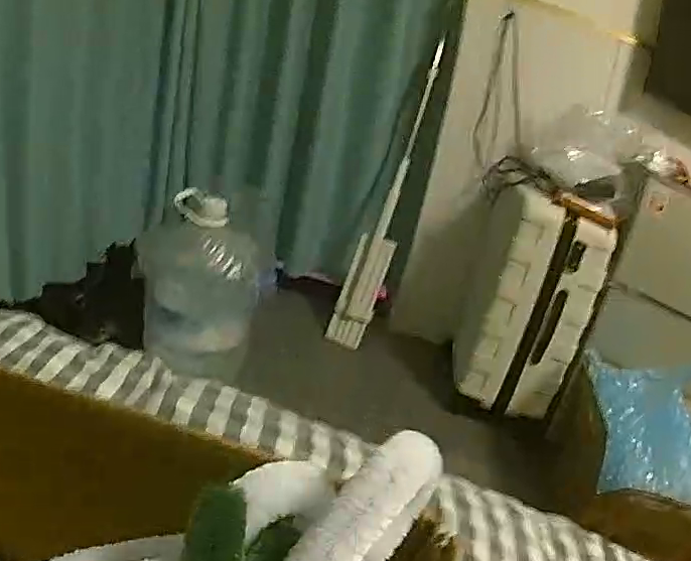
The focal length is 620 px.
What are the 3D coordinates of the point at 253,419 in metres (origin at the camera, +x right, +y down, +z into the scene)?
(-0.047, 0.071, 0.312)

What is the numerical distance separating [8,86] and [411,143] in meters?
1.16

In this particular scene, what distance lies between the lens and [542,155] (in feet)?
5.16

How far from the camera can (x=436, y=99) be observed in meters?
1.87

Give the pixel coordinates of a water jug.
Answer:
[202, 285]

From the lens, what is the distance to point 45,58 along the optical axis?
1375mm

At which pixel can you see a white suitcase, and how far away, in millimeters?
(530, 305), 1539 millimeters

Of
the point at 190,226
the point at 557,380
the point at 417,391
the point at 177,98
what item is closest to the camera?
the point at 190,226

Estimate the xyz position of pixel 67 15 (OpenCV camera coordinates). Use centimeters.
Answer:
(-65.3, -72.5, 140.5)

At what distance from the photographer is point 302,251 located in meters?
2.14

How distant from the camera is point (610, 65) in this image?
1.69m

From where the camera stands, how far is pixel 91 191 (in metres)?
1.74

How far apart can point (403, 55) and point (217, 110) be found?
0.64m

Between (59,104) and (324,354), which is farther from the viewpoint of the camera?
(324,354)

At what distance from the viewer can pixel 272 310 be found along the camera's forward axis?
2008 millimetres

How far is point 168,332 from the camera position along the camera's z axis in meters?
1.47

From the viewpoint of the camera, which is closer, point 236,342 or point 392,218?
point 236,342

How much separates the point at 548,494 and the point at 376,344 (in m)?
0.75
